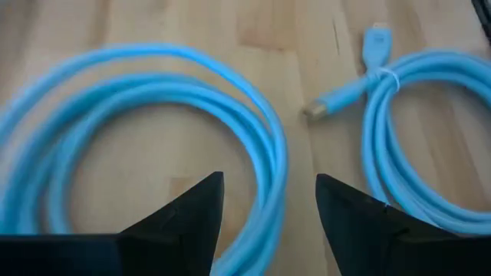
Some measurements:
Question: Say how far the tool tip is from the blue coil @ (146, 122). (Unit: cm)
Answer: 8.4 centimetres

